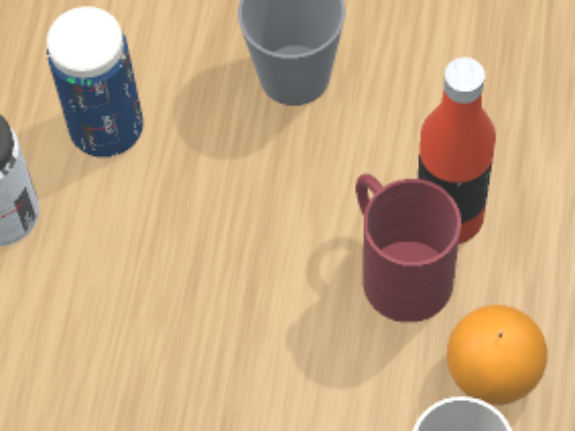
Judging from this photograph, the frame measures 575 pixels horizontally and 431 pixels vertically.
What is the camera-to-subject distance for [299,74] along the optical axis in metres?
1.561

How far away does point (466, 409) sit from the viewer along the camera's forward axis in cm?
139.8

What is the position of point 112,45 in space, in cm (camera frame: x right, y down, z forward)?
(-14.3, -13.9, 148.4)

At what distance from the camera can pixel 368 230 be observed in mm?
1482

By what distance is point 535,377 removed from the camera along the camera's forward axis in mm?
1443

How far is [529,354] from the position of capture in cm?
143.5

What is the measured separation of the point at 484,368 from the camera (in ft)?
4.698

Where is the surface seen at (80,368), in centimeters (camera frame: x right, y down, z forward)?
(-17.5, 13.0, 151.6)

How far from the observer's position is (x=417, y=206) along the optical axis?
58.89 inches

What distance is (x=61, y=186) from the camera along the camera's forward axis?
62.85 inches

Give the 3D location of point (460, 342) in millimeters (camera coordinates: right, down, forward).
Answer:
(139, 102, 1447)

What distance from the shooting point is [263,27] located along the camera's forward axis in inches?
63.41
